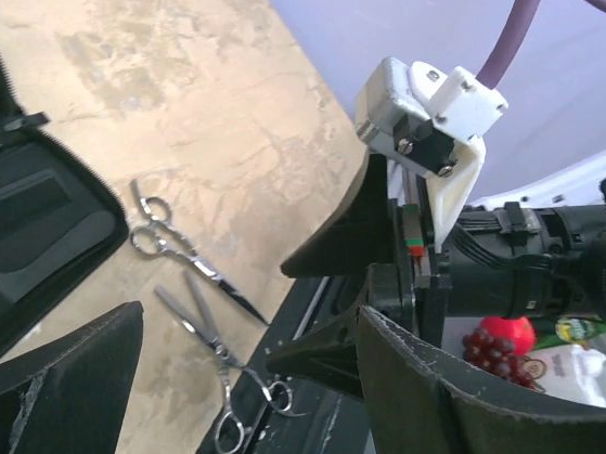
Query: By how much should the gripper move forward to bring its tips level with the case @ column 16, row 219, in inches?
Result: 4.0
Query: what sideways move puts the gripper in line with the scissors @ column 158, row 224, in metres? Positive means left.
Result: 0.080
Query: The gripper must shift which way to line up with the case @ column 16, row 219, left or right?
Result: left
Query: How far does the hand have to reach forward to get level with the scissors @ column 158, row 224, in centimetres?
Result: 15.6
